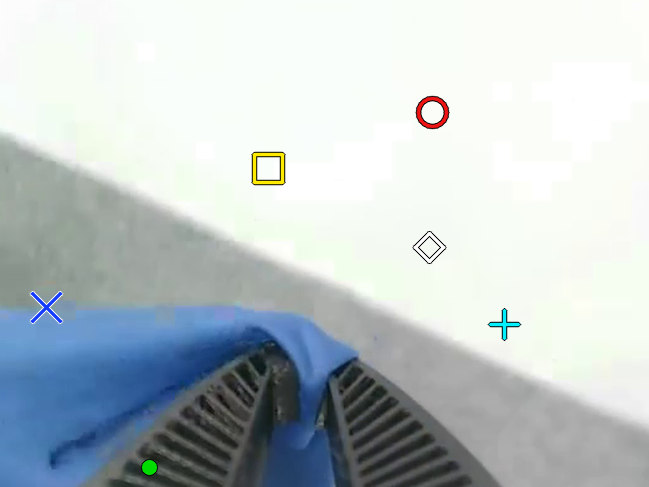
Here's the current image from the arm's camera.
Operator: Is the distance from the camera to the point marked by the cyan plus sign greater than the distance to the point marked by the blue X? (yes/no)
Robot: Yes.
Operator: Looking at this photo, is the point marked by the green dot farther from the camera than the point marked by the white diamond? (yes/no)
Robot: No.
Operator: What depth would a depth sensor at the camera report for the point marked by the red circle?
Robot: 16.1 inches.
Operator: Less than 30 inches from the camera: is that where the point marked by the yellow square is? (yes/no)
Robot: Yes.
